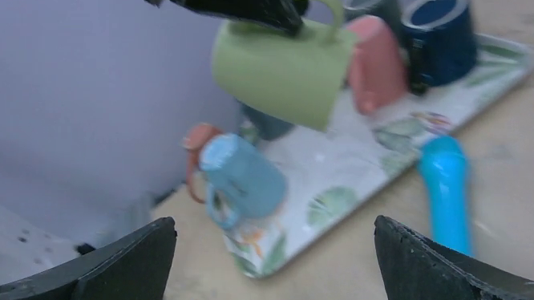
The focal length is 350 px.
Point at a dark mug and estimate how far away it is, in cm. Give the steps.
Position in the image: (440, 41)
Endpoints: (405, 47), (475, 38)
Span in the image = √((475 − 405)² + (47 − 38)²) = 71 px
Real span ≈ 8.4 cm
Depth = focal length × real span ÷ span in the image = 350 × 8.4 ÷ 71 = 41.4 cm
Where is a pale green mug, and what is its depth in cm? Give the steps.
Position in the image: (282, 72)
Endpoints: (223, 23), (347, 69)
Span in the image = √((347 − 223)² + (69 − 23)²) = 132 px
Real span ≈ 10.0 cm
Depth = focal length × real span ÷ span in the image = 350 × 10.0 ÷ 132 = 26.5 cm
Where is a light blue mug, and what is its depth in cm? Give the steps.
Position in the image: (244, 177)
Endpoints: (225, 134), (254, 217)
Span in the image = √((254 − 225)² + (217 − 134)²) = 88 px
Real span ≈ 12.2 cm
Depth = focal length × real span ÷ span in the image = 350 × 12.2 ÷ 88 = 48.5 cm
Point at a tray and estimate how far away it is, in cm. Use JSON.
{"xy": [338, 164], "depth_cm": 47.7}
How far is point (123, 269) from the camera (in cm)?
10.0
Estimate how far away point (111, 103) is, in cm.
60.1
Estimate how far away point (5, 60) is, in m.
0.515
